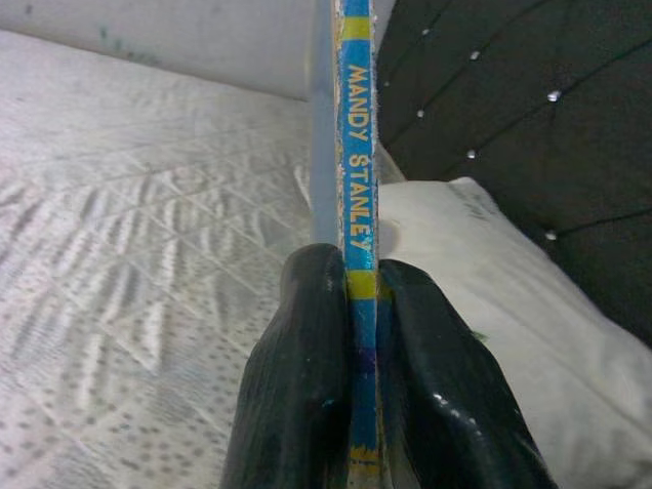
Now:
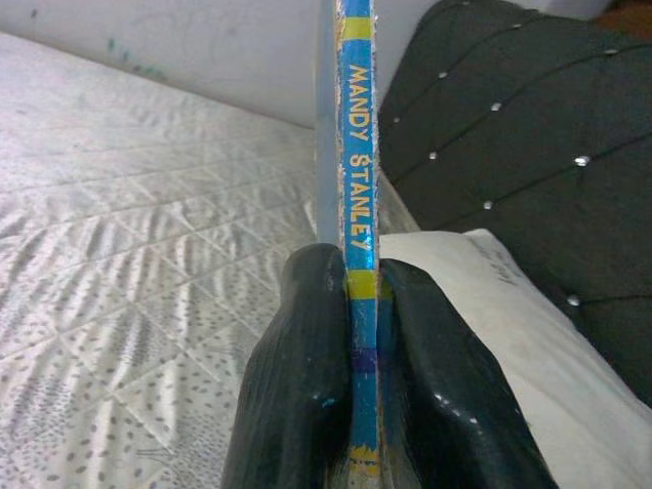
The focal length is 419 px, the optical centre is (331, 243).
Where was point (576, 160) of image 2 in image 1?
[548, 96]
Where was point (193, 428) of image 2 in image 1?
[176, 355]
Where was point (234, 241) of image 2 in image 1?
[221, 203]
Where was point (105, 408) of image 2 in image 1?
[95, 339]
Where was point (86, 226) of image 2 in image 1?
[80, 193]
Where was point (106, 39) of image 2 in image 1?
[98, 29]
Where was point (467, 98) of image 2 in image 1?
[448, 52]
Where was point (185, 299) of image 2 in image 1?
[172, 252]
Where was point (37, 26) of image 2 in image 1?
[32, 20]
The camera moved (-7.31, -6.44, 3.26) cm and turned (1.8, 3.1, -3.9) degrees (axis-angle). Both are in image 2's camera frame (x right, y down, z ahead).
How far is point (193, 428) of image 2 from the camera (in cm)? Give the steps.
Same point in image 1: (176, 355)
Lens distortion: small
Corrected for the turn = (176, 355) rotated by (-1.8, -3.1, 3.9) degrees = (140, 360)
Parallax in y = 360 − 428 = -68 px
Pixels from centre = 360 − 243 = 117 px
Depth = (focal length × move down − pixels from centre × move ahead) ÷ parallax = (419 × (-6.44) − 117 × 3.26) ÷ (-68) = (-2698.36 − 381.42) ÷ (-68) = -3079.78 ÷ (-68) = 45.3 cm
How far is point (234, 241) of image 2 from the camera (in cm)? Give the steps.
Same point in image 1: (221, 203)
Lens distortion: small
Corrected for the turn = (221, 203) rotated by (-1.8, -3.1, 3.9) degrees = (199, 207)
Parallax in x = 199 − 234 = -35 px
Pixels from centre = 199 − 331 = -132 px
Depth = (focal length × move right − pixels from centre × move ahead) ÷ parallax = (419 × (-7.31) − (-132) × 3.26) ÷ (-35) = (-3062.89 − (-430.32)) ÷ (-35) = -2632.57 ÷ (-35) = 75.2 cm
